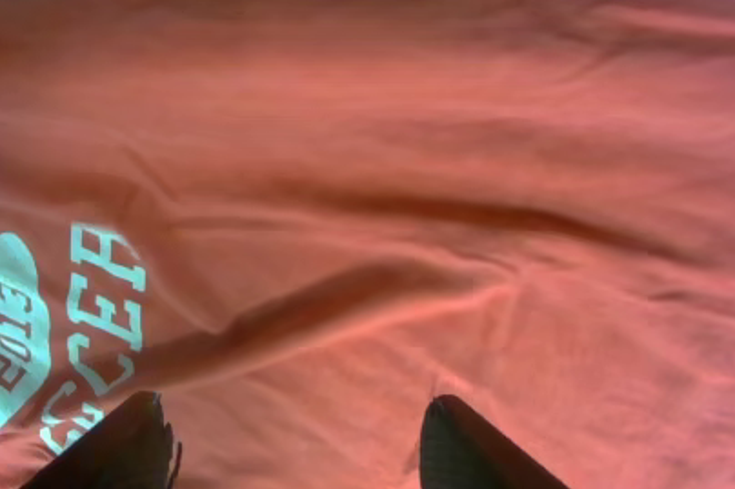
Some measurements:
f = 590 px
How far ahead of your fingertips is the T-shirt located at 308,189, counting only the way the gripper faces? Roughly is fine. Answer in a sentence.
Ignoring sideways offset, the T-shirt located at 308,189 is ahead of the fingertips along the approach axis by 0.17m.
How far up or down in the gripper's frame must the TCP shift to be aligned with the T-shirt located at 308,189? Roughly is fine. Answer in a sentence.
For the arm to point straight at the T-shirt located at 308,189, its up/down shift in the end effector's frame is 0.03m down.
